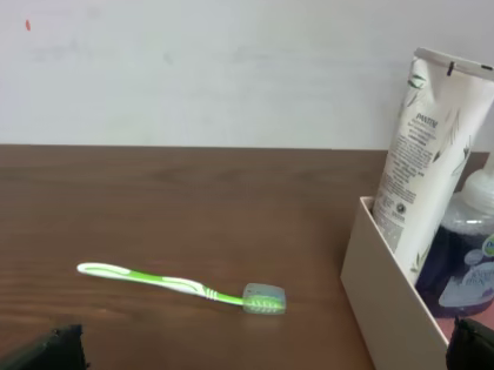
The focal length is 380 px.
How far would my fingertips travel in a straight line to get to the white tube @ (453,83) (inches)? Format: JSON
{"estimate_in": 8.5}
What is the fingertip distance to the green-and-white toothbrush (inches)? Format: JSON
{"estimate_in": 9.0}
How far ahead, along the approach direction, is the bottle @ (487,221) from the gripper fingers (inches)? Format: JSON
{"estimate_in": 7.0}
